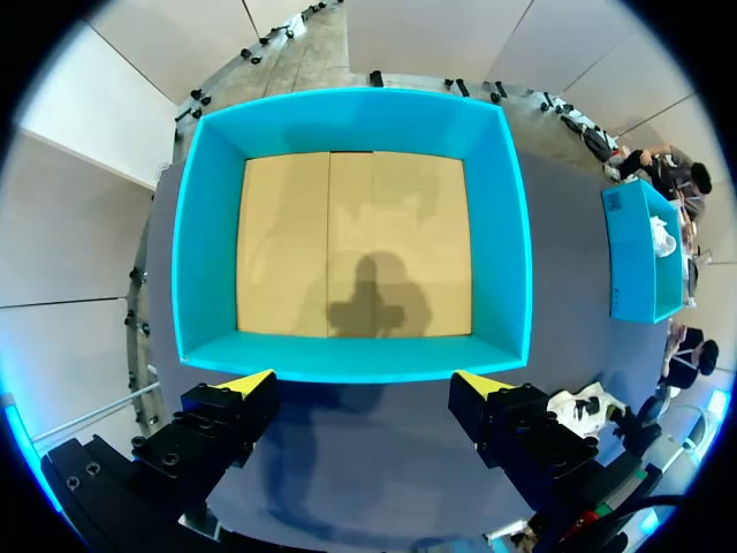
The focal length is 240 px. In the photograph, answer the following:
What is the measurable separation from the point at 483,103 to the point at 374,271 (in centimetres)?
26.9

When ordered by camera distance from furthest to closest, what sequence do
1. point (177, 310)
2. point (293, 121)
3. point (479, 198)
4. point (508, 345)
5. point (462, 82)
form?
point (462, 82), point (479, 198), point (293, 121), point (508, 345), point (177, 310)

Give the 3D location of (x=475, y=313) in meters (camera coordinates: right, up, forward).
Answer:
(0.158, -0.046, 0.328)

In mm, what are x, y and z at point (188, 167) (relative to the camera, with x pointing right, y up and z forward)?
(-207, 133, 204)

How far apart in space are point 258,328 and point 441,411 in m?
0.316

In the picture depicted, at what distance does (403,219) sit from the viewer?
1.111ft

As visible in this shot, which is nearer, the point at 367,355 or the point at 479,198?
the point at 367,355

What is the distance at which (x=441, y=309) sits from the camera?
33.7 centimetres

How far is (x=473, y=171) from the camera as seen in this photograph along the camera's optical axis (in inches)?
12.13

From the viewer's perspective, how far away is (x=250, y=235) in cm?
33.5

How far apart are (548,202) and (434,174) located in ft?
0.785

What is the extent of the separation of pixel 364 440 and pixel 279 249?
1.089ft

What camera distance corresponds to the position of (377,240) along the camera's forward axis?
0.338 metres

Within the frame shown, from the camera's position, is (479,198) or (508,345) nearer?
(508,345)

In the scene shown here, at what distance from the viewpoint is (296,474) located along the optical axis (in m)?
0.340

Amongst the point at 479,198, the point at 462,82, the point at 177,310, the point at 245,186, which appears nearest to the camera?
the point at 177,310

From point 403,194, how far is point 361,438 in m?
0.390

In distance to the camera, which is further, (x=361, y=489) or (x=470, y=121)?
(x=361, y=489)

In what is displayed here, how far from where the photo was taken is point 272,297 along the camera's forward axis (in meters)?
0.336

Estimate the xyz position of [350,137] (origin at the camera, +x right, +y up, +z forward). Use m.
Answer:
(-0.022, 0.205, 0.304)

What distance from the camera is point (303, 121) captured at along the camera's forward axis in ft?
0.851

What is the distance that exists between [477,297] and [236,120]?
41.1 centimetres

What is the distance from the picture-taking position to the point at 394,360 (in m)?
0.245
